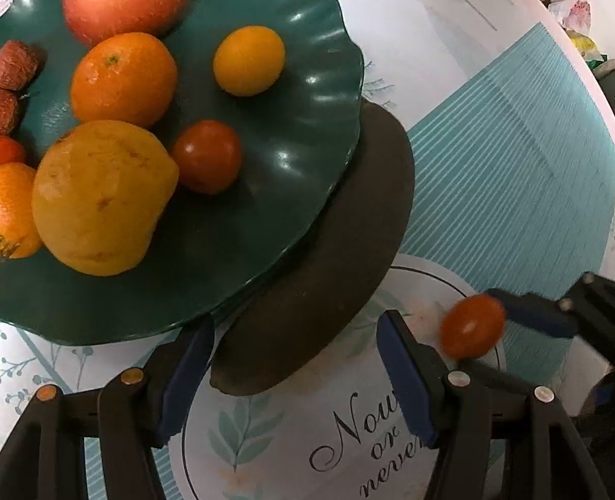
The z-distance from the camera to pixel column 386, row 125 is 128 millimeters.
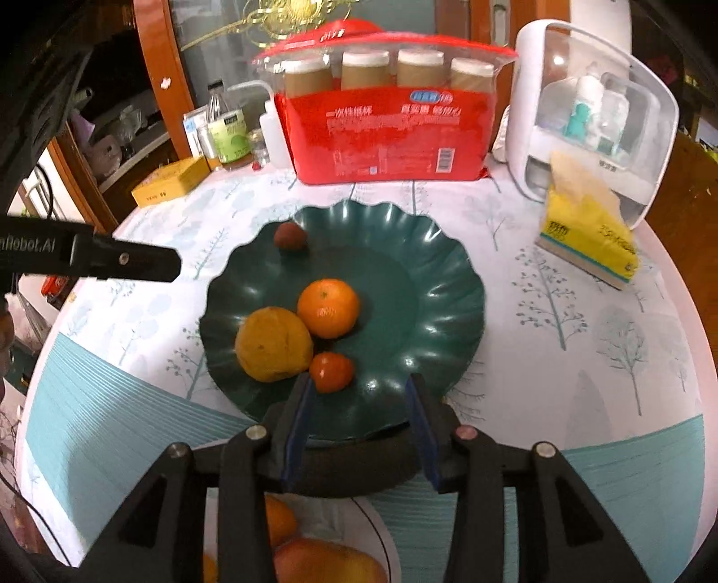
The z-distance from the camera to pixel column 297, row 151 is 322 millimeters.
